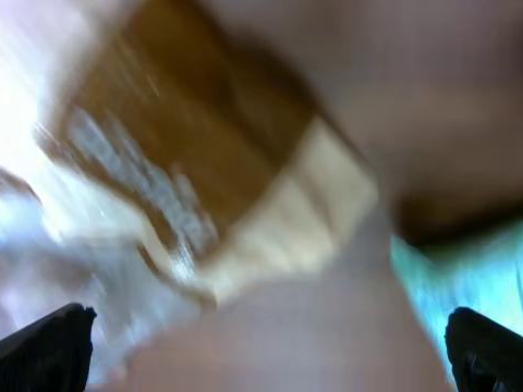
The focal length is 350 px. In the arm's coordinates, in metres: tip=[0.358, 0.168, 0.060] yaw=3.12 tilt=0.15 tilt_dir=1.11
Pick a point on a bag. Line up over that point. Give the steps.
Bag: pixel (150, 186)
Going straight down, the gripper lands at: (289, 193)
Gap right in the picture ≈ -0.061 m
Gap up in the picture ≈ 0.000 m
Picture right, in the arm's axes = (cos(yaw), sin(yaw)) = (cos(3.12), sin(3.12)) = (-1.000, 0.022)
Picture up, in the arm's axes = (-sin(yaw), cos(yaw)) = (-0.022, -1.000)
Move = gap right × picture right + gap up × picture up = -0.061 × (-1.000, 0.022) + 0.000 × (-0.022, -1.000) = (0.061, -0.001) m
New position = tip + move = (0.358, 0.168) + (0.061, -0.001) = (0.419, 0.167) m
Distance to move = √(0.061² + (-0.001)²) = 0.061 m
Already lined up (within 0.02 m)? 0.061 ≥ 0.02, so no
